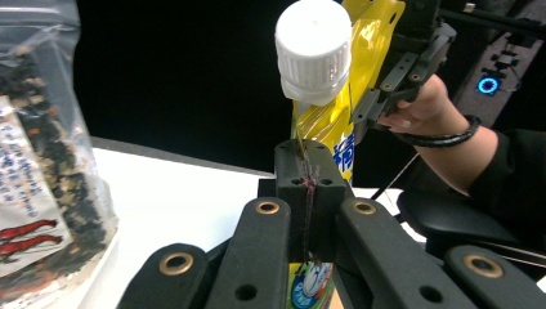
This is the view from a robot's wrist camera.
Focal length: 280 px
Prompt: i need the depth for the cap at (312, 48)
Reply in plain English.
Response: Its depth is about 3.5 inches.

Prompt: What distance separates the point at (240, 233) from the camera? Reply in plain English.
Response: I'd estimate 2.5 inches.

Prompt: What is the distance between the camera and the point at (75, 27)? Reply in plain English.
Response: The point at (75, 27) sits about 7.0 inches away.

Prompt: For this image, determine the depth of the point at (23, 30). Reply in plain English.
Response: I'd say 6.5 inches.

